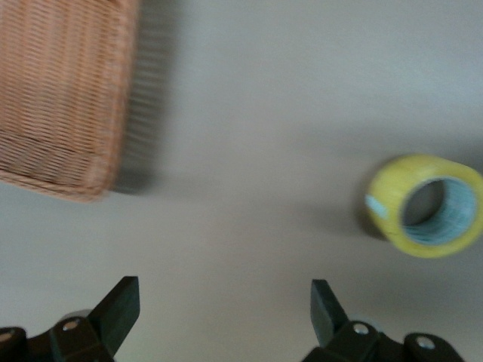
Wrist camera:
Q1. how far are the fingertips from the brown wicker basket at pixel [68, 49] in centimeters? Round it.
A1. 32 cm

Q2. Am I, at my fingertips, closer than 70 cm to the tape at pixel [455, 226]? Return a boolean.
A2. True

